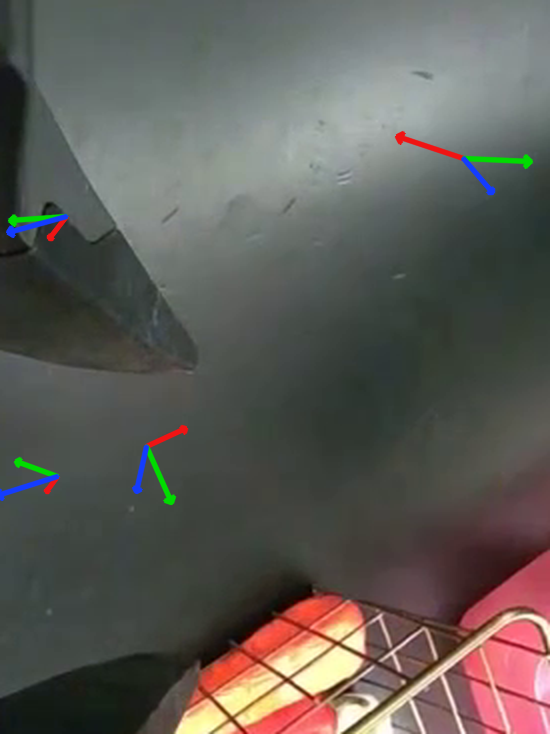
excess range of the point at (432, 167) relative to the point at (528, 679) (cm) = 5
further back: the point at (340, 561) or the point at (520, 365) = point at (520, 365)
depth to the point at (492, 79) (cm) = 37
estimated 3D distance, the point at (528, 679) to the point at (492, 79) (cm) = 31
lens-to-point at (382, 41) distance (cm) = 34
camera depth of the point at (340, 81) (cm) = 33
